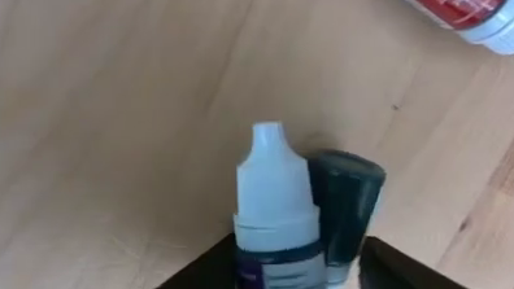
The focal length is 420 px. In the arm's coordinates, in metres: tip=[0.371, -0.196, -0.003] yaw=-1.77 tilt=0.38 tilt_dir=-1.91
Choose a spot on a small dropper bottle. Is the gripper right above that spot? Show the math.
Small dropper bottle: pixel (279, 266)
Going straight down, the gripper lands at: (298, 253)
Offset right in the image ≈ -0.014 m
Offset up in the image ≈ 0.012 m, after correcting for the viewing angle (in raw pixels, the point is below the landing spot)
Image right, in the arm's axes = (cos(yaw), sin(yaw)) = (cos(-1.77), sin(-1.77)) = (-0.198, -0.980)
Image up, in the arm's axes = (-sin(yaw), cos(yaw)) = (0.980, -0.198)
Move = offset right × image right + offset up × image up = -0.014 × (-0.198, -0.980) + 0.012 × (0.980, -0.198) = (0.015, 0.011) m
Goal = tip + move = (0.371, -0.196) + (0.015, 0.011) = (0.386, -0.185) m
Length of the move = √(0.015² + 0.011²) = 0.019 m
Lined up (within 0.02 m)? 0.019 < 0.02, so yes
